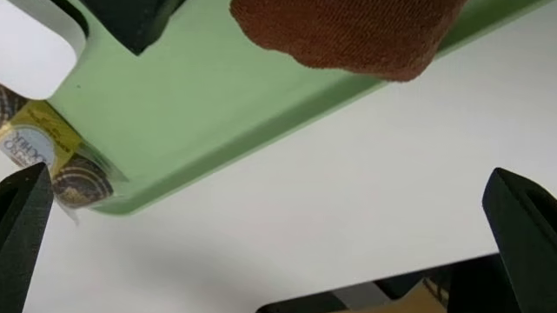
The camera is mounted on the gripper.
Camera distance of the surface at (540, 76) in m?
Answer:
0.249
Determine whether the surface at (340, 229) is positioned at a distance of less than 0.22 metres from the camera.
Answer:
no
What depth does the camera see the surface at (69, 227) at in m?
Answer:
0.461
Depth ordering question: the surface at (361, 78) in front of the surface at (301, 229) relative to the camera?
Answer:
yes
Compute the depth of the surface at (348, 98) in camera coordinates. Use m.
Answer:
0.274
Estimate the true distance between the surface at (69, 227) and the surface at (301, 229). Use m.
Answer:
0.211
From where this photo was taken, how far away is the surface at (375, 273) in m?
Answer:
0.382
